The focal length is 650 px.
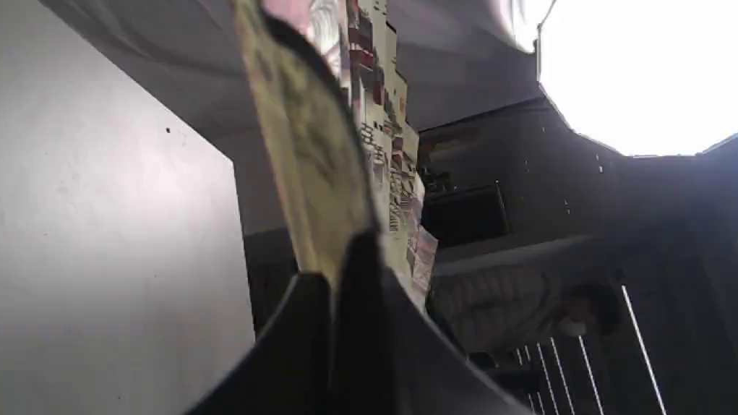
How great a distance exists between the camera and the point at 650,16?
2.364 metres

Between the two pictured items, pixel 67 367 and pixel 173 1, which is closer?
pixel 67 367

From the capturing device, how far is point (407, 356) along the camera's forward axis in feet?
0.287

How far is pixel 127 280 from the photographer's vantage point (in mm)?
452

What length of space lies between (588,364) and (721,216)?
4.523 ft

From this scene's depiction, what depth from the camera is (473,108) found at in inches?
109.58

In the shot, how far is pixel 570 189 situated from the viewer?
190.07 inches

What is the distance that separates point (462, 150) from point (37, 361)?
4.772 m

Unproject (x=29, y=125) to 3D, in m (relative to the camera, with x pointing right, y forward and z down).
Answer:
(-0.201, 0.375, -0.048)

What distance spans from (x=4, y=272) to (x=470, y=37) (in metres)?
2.099

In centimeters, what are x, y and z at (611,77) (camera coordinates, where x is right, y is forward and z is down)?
(90.0, 246.6, -48.5)

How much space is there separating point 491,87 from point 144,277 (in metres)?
2.339

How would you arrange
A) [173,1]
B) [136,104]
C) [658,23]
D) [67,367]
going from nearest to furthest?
[67,367] < [136,104] < [173,1] < [658,23]

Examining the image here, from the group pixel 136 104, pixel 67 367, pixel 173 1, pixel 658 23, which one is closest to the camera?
pixel 67 367

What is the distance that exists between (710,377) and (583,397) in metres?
0.803

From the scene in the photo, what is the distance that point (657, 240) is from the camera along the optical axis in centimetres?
463.2

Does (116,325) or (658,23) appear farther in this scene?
(658,23)

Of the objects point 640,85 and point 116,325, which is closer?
point 116,325

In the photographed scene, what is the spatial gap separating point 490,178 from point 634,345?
150.4 centimetres

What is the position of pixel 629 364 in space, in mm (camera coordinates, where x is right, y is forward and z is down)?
(1792, 4739, 1079)

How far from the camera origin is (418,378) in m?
0.082

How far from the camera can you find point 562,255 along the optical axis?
15.762 ft

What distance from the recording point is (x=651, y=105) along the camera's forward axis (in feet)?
8.051
